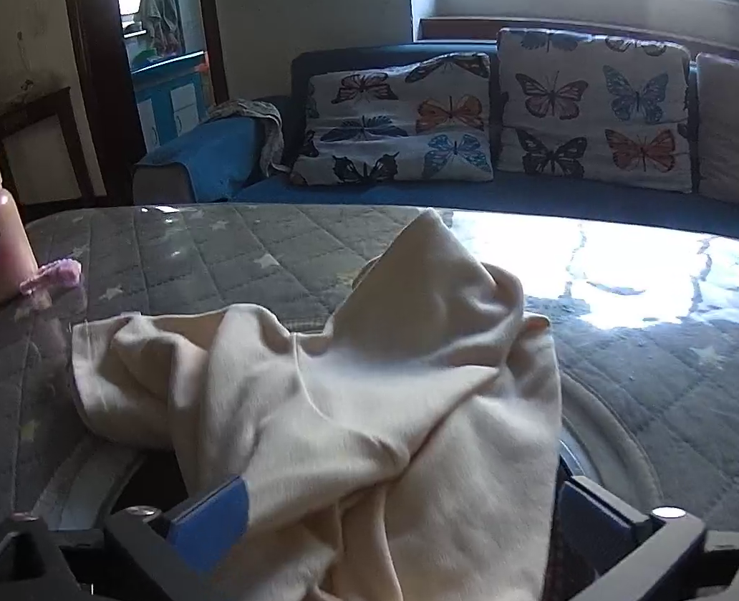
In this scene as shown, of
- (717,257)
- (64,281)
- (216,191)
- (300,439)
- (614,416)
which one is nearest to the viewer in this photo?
(300,439)

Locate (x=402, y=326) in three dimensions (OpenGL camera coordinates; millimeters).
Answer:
(19, -15, -305)

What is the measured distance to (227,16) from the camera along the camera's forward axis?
189.0cm

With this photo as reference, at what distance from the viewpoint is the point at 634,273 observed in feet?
1.231

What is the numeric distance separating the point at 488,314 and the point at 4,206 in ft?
1.500

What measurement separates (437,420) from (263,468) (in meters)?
0.076

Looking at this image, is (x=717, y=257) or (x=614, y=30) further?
(x=614, y=30)

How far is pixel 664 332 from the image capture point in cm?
31.2

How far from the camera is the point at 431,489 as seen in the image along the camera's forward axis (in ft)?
0.648

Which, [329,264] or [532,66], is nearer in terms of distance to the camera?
[329,264]

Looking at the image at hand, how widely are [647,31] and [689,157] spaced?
82.1cm

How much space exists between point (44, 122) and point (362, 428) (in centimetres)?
292.1

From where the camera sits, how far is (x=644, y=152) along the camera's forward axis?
140.7 cm

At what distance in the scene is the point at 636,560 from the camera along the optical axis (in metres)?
0.067

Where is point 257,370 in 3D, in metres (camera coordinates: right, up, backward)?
(-0.056, -0.034, -0.260)

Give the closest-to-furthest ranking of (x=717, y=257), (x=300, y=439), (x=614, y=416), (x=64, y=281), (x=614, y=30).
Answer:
1. (x=300, y=439)
2. (x=614, y=416)
3. (x=717, y=257)
4. (x=64, y=281)
5. (x=614, y=30)

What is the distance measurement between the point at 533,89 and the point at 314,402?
60.43 inches

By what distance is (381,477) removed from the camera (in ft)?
0.616

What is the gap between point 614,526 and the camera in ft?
0.318

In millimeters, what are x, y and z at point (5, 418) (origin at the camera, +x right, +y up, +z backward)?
(-253, -74, -299)

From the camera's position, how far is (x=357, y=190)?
1.476 m

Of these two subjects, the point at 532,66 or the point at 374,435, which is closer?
the point at 374,435

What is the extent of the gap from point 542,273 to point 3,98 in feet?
10.465
